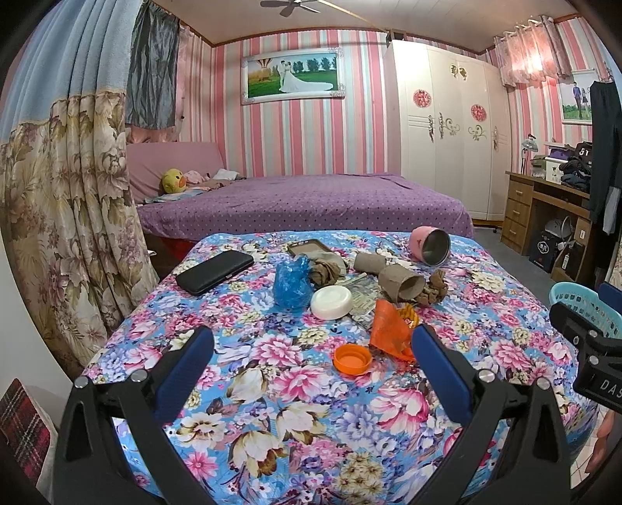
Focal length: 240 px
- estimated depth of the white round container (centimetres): 32.1
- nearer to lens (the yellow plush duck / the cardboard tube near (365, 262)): cardboard tube
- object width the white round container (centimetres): 5.7
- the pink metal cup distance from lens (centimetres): 47.0
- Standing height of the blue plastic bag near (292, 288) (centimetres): 6.5
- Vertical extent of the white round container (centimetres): 2.2
